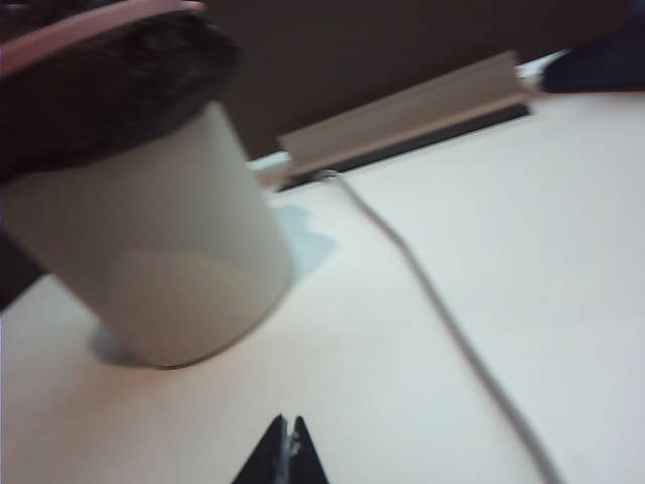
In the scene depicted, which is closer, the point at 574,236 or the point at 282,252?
the point at 574,236

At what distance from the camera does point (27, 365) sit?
1.856 ft

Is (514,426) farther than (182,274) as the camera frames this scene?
No

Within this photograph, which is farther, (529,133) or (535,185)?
(529,133)

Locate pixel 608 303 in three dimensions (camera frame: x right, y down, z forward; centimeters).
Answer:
(16.6, 3.7, 27.3)

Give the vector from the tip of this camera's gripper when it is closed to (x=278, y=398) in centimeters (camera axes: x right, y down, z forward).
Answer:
(-2.7, 7.6, 23.3)

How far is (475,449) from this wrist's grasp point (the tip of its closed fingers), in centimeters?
17.7

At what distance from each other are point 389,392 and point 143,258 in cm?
20.6

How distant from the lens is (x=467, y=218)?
419 mm

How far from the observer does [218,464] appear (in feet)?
0.991

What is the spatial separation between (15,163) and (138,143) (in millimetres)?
75

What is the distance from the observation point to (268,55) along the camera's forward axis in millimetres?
711

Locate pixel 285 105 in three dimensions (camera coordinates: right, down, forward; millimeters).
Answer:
(-70, -223, 757)

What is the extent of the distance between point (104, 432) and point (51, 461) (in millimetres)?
50

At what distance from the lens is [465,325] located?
12.14 inches

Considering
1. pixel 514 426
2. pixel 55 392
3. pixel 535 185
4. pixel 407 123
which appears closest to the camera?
pixel 514 426

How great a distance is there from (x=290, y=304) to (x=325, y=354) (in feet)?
0.298

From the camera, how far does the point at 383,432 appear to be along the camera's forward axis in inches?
10.53

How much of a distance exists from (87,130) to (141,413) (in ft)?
0.762

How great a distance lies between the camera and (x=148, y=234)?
34.2cm

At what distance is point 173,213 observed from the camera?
1.136ft

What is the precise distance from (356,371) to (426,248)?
13.9cm

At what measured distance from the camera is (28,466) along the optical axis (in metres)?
0.390

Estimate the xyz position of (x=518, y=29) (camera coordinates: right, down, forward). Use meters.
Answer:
(0.253, -0.280, 0.612)

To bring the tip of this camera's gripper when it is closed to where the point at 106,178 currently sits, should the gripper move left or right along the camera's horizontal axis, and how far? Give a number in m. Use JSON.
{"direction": "left", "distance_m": 0.143}

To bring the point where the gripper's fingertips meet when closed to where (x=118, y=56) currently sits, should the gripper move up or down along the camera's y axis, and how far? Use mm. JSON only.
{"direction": "up", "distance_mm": 155}

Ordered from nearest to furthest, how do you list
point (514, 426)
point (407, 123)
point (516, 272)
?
1. point (514, 426)
2. point (516, 272)
3. point (407, 123)
